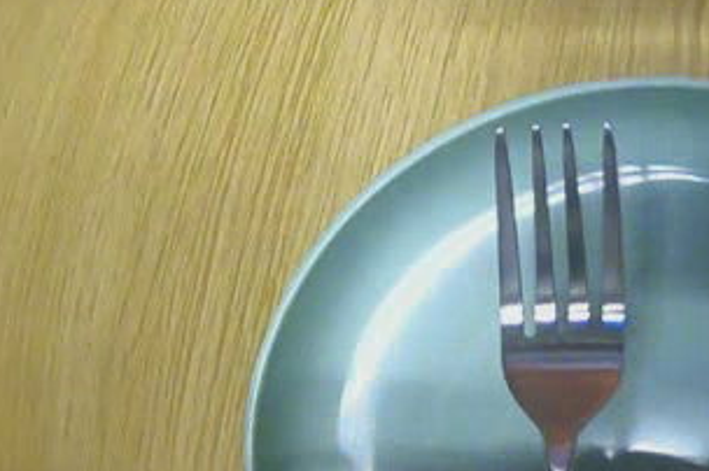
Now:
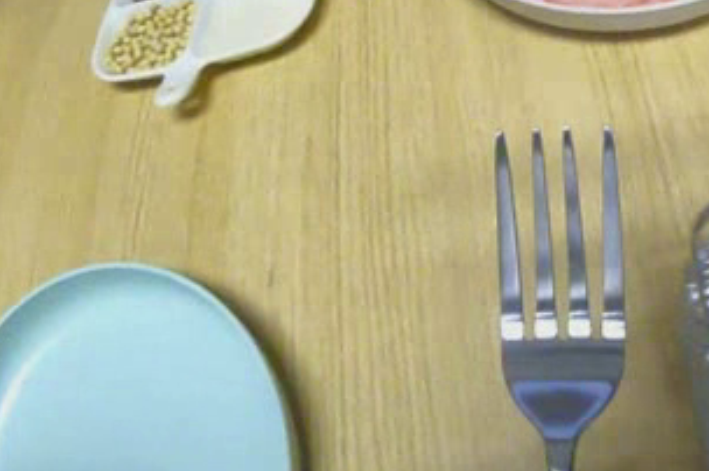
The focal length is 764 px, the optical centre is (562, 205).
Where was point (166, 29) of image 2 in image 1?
out of view
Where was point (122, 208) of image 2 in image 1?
out of view
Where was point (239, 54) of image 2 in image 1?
out of view
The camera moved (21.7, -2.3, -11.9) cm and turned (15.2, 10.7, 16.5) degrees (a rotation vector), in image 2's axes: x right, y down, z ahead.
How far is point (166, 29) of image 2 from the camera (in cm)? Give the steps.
In image 1: out of view, so can't triangulate
Estimated depth: about 42.9 cm
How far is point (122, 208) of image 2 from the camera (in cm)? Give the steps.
In image 1: out of view, so can't triangulate
Estimated depth: about 37.7 cm
